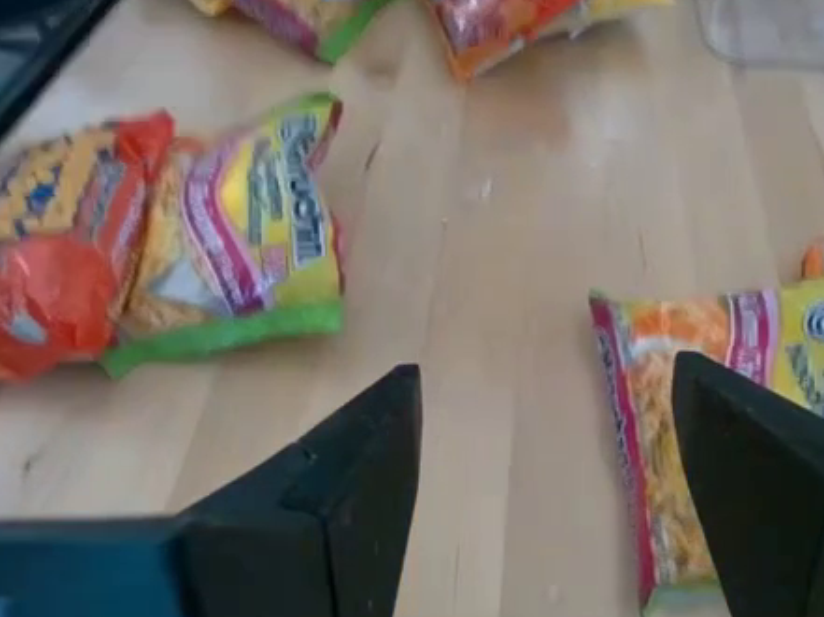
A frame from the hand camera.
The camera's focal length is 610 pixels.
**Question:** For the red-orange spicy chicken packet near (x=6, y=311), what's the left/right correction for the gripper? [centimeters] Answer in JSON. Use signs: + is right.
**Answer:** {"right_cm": -20.7}

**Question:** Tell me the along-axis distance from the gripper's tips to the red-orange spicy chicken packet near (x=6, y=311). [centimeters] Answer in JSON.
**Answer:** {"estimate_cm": 13.6}

